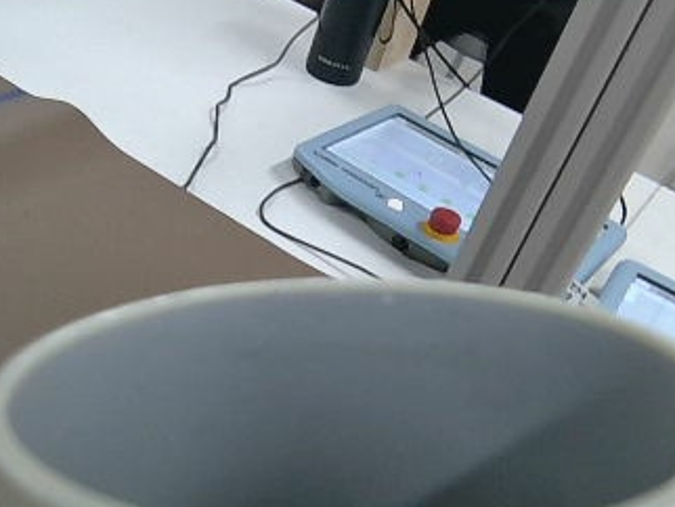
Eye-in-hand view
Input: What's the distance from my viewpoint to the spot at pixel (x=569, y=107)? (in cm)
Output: The spot at pixel (x=569, y=107) is at a depth of 51 centimeters.
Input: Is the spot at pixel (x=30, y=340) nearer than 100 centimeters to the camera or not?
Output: Yes.
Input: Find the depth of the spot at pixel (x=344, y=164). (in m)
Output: In camera coordinates, the spot at pixel (x=344, y=164) has a depth of 0.97 meters.
